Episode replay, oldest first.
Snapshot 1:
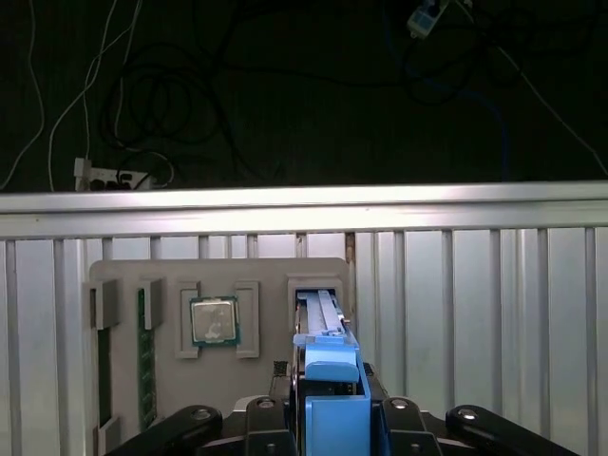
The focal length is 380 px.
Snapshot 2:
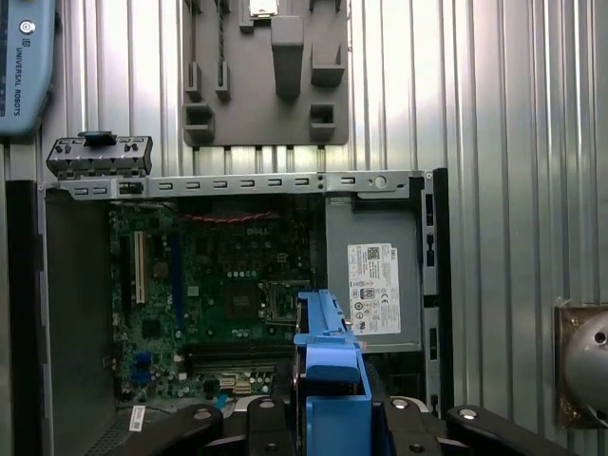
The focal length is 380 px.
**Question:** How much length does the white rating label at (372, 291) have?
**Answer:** 7.7 cm.

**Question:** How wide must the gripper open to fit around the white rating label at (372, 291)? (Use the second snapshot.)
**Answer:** 4.3 cm.

